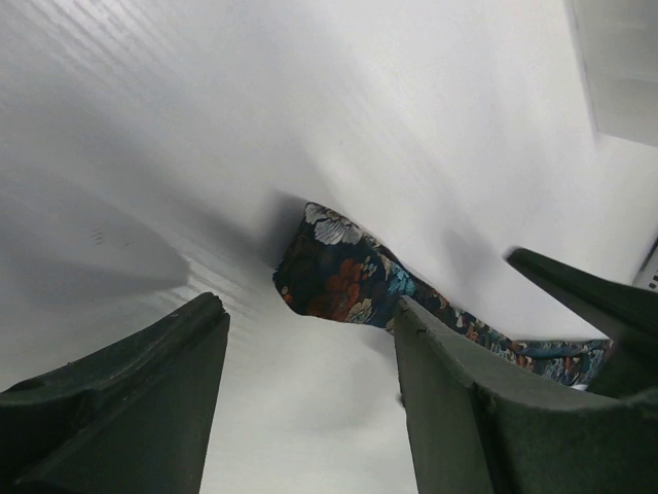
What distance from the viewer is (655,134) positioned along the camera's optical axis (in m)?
0.27

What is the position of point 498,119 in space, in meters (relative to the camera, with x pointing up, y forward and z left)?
(0.064, 0.227, -0.086)

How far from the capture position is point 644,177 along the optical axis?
0.41 meters

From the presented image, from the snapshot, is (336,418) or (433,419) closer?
(433,419)

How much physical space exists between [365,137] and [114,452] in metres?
0.14

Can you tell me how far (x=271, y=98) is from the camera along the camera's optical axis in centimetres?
14.3

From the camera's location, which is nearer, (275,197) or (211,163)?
(211,163)

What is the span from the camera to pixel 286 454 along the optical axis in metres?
0.24

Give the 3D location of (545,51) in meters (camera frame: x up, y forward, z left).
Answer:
(0.099, 0.229, -0.110)

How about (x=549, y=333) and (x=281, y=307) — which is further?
(x=549, y=333)

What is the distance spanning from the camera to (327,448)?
26.4 centimetres

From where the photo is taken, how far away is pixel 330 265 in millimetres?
169

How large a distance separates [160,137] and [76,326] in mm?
63

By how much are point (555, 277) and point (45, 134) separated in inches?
7.61

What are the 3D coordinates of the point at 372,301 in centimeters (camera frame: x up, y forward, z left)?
(-2.3, 19.4, -1.9)

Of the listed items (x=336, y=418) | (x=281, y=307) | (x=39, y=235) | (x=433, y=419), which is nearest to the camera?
(x=433, y=419)

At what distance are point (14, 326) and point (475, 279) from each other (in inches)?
9.72

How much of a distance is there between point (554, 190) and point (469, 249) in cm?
9.0

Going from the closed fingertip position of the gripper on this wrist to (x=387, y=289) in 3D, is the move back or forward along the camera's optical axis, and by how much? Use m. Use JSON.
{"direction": "forward", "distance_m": 0.051}

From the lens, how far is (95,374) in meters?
0.08

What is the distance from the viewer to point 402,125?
7.33 inches

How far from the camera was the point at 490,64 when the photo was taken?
0.20m

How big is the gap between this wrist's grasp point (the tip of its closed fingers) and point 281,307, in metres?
0.04

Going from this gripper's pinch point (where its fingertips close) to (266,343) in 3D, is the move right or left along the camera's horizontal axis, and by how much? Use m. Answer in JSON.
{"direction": "left", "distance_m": 0.020}

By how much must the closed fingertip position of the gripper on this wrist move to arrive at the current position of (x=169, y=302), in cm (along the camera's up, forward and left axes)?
(-0.1, 0.2, 4.8)

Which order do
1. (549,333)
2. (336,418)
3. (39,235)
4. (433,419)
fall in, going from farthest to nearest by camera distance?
(549,333), (336,418), (39,235), (433,419)

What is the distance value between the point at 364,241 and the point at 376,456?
7.83 inches
